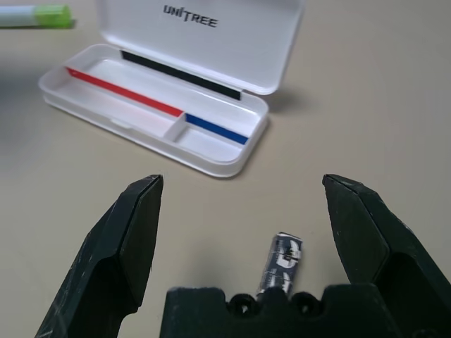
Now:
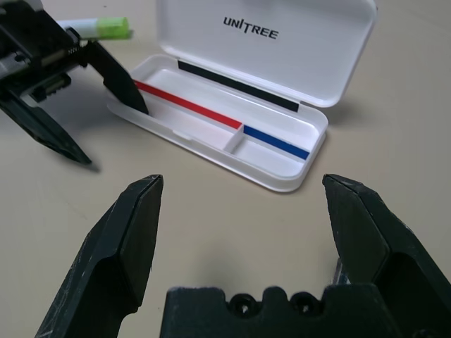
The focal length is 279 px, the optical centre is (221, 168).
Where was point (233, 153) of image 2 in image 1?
[175, 141]
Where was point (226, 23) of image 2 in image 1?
[166, 12]
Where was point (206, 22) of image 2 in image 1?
[145, 10]
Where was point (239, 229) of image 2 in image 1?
[175, 214]
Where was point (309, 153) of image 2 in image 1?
[247, 139]
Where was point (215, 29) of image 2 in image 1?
[156, 17]
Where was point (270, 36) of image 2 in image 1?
[210, 24]
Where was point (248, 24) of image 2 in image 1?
[188, 13]
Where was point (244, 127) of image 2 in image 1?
[186, 115]
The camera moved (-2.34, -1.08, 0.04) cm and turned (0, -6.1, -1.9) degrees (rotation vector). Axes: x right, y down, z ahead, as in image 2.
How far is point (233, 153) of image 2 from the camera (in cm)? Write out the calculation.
In image 1: (175, 141)
Lens distortion: small
Without the rotation = (175, 141) rotated by (0, 6.1, 1.9) degrees = (206, 140)
Disparity in x = 206 - 233 = -27 px
Pixels from centre = 206 - 221 = -15 px
Depth = (focal length * move right - pixels from centre * move ahead) / disparity = (279 * (-2.34) - (-15) * 0.04) / (-27) = (-652.86 - (-0.6)) / (-27) = -652.26 / (-27) = 24.2 cm
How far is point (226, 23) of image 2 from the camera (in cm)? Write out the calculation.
In image 1: (166, 12)
Lens distortion: small
Without the rotation = (166, 12) rotated by (0, 6.1, 1.9) degrees = (201, 13)
Disparity in x = 201 - 226 = -25 px
Pixels from centre = 201 - 221 = -20 px
Depth = (focal length * move right - pixels from centre * move ahead) / disparity = (279 * (-2.34) - (-20) * 0.04) / (-25) = (-652.86 - (-0.8)) / (-25) = -652.06 / (-25) = 26.1 cm
